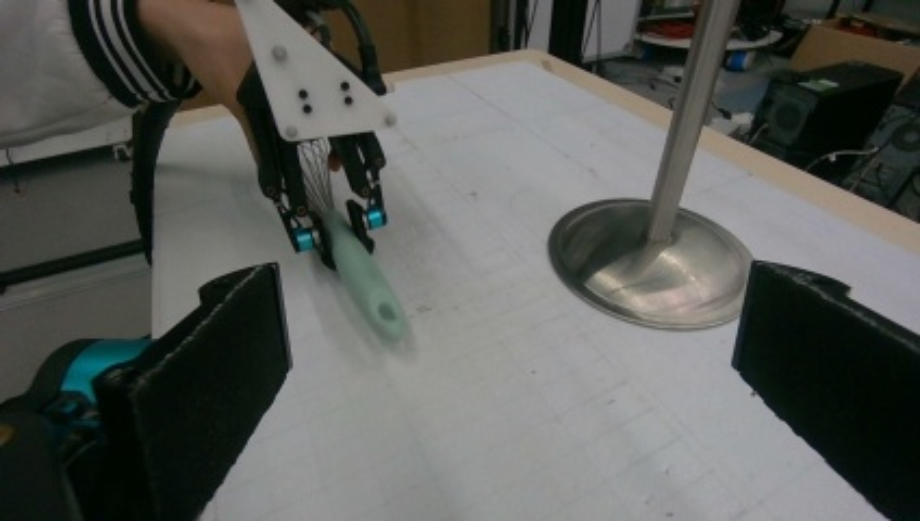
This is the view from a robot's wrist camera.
Q1. How wide is the pale green handle located at (365, 283), so I know how far to open the claw?
A1. 2.3 centimetres

Q2. How far is the pale green handle located at (365, 283) from me, looking through this camera?
A2. 29.2 centimetres

